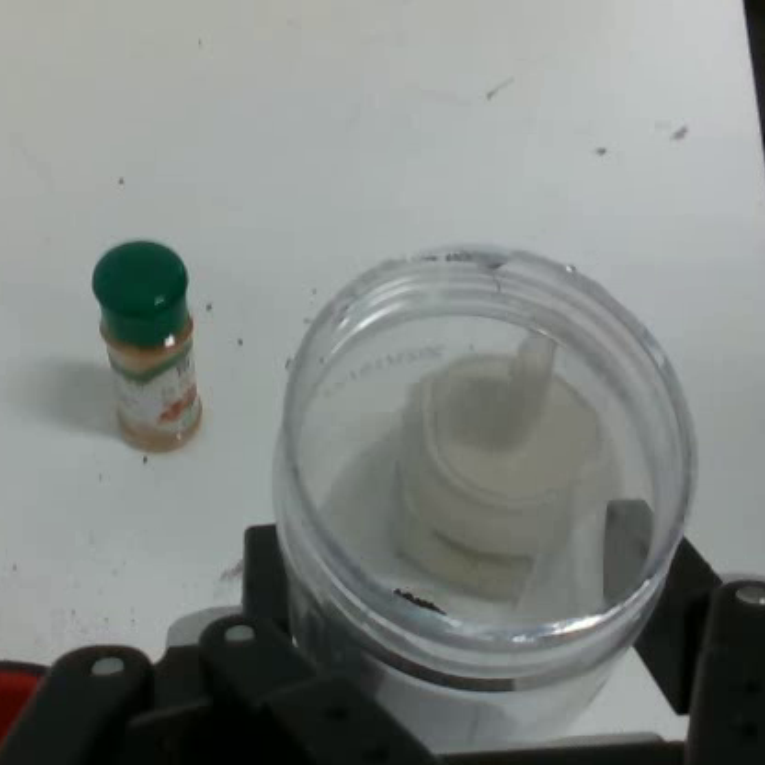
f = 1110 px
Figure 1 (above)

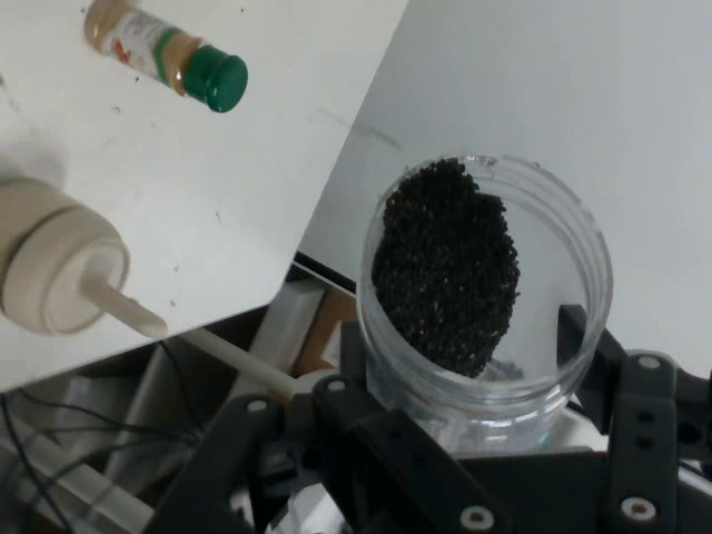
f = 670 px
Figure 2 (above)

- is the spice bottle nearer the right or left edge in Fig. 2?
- Left
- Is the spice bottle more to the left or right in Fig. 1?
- Left
